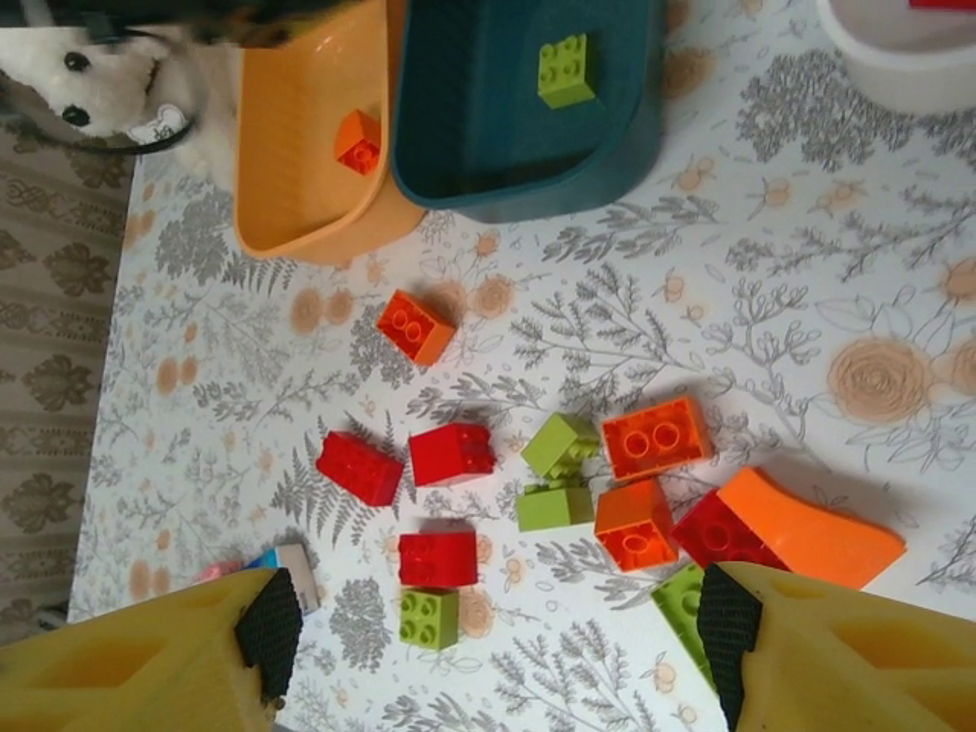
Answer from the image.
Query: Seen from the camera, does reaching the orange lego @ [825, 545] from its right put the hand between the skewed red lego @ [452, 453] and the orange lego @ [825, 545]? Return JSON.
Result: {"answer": "no"}
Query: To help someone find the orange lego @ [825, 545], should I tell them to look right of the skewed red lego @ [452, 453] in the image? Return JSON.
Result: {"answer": "yes"}
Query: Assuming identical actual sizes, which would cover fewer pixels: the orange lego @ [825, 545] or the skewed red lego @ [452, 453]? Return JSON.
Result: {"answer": "the skewed red lego"}
